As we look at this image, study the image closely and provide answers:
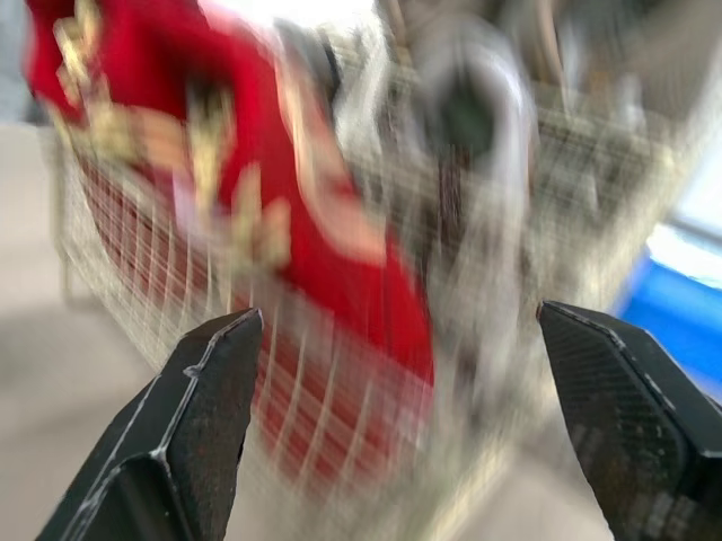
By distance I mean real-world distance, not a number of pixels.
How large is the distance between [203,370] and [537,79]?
0.176 meters

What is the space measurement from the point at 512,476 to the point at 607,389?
0.153 m

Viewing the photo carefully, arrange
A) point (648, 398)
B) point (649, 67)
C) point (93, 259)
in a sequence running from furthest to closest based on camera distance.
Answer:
point (93, 259) > point (649, 67) > point (648, 398)

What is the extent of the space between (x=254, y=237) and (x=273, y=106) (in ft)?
0.117

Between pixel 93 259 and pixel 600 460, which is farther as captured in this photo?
pixel 93 259

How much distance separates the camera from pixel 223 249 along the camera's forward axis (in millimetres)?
127

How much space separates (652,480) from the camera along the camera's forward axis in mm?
62

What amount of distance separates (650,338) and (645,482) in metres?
0.024

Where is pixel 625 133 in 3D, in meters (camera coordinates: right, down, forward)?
(0.104, -0.055, 0.172)

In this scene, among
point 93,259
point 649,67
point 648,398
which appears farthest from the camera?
point 93,259

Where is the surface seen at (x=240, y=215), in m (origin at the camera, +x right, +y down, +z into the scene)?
(-0.033, -0.016, 0.120)

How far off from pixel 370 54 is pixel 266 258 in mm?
143

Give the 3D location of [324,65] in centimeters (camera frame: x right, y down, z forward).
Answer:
(-1.8, -10.1, 21.2)

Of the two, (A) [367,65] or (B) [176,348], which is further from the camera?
(A) [367,65]

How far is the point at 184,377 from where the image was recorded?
6.8 centimetres

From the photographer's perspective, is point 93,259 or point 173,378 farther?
point 93,259

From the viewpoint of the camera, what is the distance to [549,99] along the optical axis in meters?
0.178

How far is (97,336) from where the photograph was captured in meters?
0.229

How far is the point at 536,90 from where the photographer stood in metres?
0.181

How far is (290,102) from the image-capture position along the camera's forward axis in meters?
0.122

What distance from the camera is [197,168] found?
129mm

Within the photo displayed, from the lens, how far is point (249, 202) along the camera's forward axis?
4.65 inches

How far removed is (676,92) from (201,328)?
189mm
